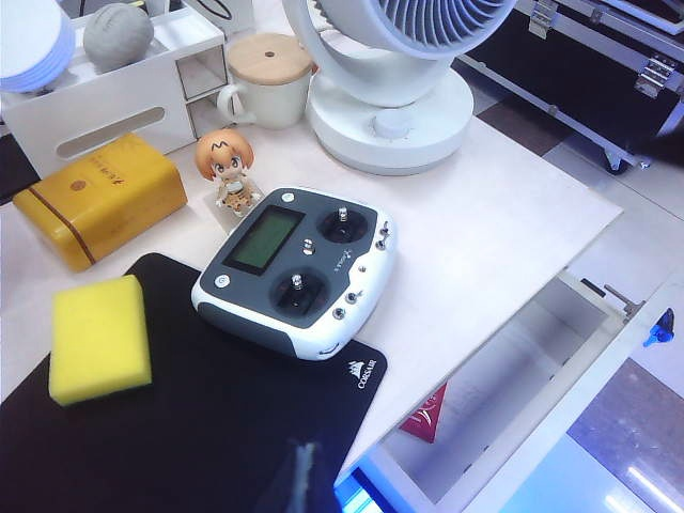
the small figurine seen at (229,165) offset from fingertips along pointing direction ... 40 cm
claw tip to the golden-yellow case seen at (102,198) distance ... 45 cm
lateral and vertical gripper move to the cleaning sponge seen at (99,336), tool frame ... Left 20 cm, down 17 cm
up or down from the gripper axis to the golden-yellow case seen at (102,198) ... Down
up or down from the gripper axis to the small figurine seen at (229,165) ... Down
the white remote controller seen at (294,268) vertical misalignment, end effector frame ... Down 14 cm
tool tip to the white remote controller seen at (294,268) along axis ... 31 cm
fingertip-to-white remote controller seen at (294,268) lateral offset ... Left 4 cm
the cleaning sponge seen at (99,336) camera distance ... 41 cm
